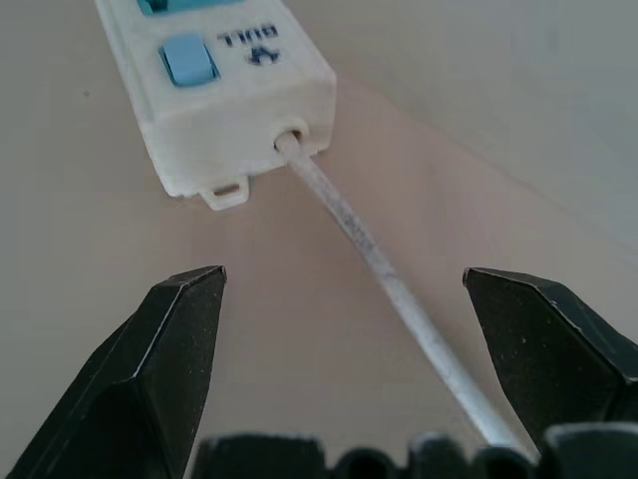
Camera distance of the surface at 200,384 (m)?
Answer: That's 0.080 m.
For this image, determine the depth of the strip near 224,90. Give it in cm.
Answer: Its depth is about 12.5 cm.
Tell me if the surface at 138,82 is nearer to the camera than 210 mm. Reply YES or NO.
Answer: YES
